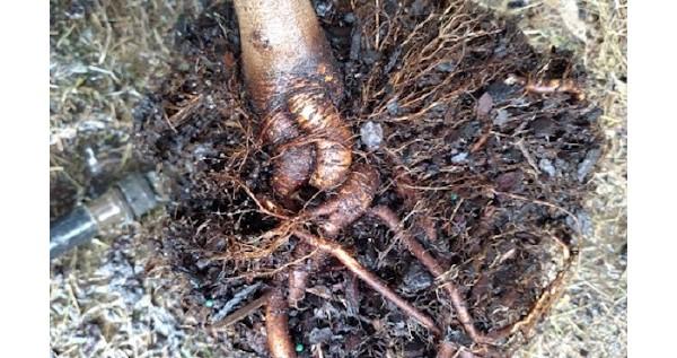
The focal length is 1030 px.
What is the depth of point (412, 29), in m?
0.724
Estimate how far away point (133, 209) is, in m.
0.778
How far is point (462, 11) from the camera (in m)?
0.739
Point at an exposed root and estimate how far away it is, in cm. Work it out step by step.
Pixel: (368, 278)
Edge pixels: (295, 230), (441, 332)
Apparent size = sqrt((441 - 295)^2 + (332 - 230)^2) = 178 px
True size ≈ 12.0 cm
Distance from the camera = focal length * true size / apparent size = 1030 * 12.0 / 178 = 69.4 cm
